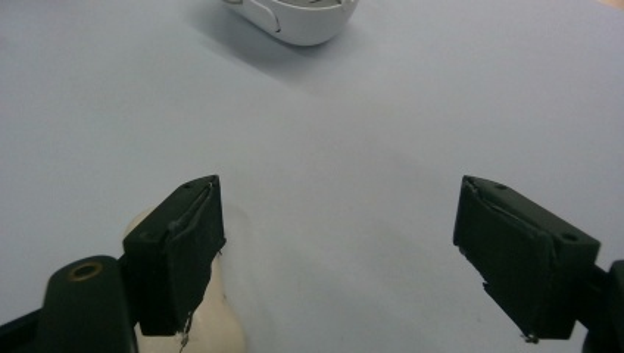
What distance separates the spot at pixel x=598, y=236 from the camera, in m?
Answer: 0.190
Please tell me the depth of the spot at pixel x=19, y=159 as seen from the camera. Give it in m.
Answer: 0.210
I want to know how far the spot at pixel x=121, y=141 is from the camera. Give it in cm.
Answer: 21.8
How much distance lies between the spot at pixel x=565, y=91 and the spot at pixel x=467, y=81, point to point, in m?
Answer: 0.075
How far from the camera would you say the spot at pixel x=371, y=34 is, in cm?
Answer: 27.1
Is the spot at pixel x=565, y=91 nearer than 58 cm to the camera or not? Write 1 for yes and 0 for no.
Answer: 1
